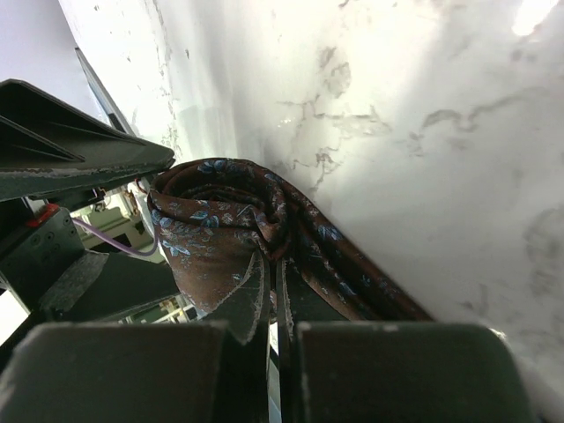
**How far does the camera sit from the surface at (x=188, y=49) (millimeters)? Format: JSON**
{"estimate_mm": 178}

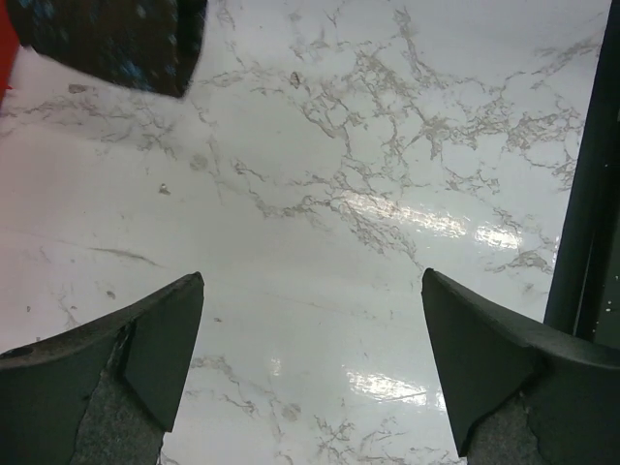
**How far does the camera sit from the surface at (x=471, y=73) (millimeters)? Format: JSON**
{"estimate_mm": 295}

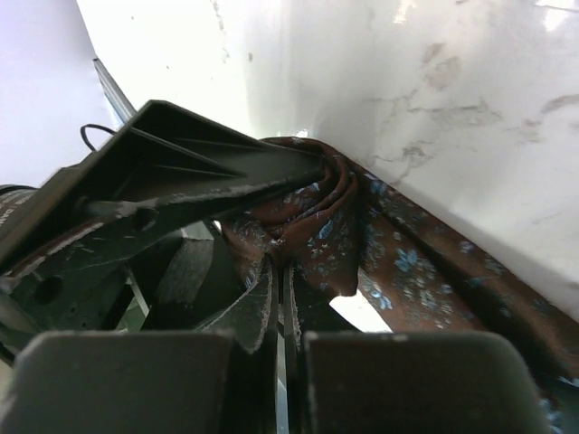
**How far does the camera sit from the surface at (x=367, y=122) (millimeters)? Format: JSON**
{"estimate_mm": 137}

